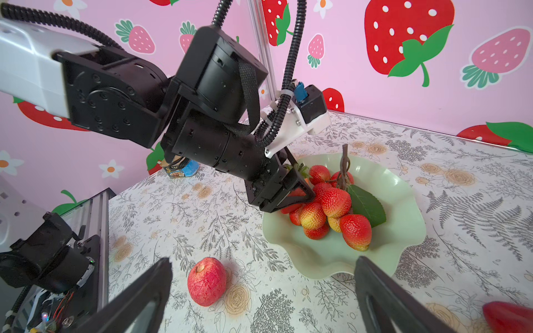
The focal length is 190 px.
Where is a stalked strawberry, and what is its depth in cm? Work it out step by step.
Position in the image: (356, 228)
Edge pixels: (342, 232), (371, 232)
Span in the image = 371 - 342 = 29 px
Physical span ~ 3.5 cm
Distance from the camera = focal length * physical span / span in the image = 190 * 3.5 / 29 = 22.9 cm
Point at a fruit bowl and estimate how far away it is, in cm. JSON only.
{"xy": [321, 258], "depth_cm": 28.5}
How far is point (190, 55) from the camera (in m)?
0.152
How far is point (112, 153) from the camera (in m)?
0.600
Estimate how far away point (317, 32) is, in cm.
58.2
